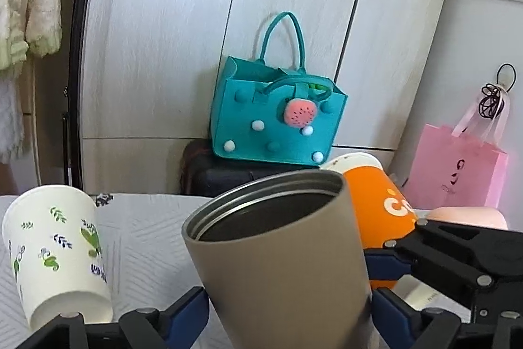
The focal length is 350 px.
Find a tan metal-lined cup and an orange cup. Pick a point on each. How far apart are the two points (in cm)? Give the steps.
Tan metal-lined cup: at (276, 254), depth ≈ 11.5 cm
Orange cup: at (386, 216), depth ≈ 26.6 cm
Difference across the image ≈ 8.1 cm
Depth difference = 26.6 - 11.5 = 15.1 cm
Distance = √(difference across the image² + depth difference²) = √(8.1² + 15.1²) = 17.1 cm
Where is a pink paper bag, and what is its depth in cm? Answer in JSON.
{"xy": [456, 169], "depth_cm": 91.0}
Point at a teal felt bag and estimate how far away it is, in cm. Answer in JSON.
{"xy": [268, 114], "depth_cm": 74.6}
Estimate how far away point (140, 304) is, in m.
0.21
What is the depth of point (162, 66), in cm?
77.4
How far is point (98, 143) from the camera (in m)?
0.81
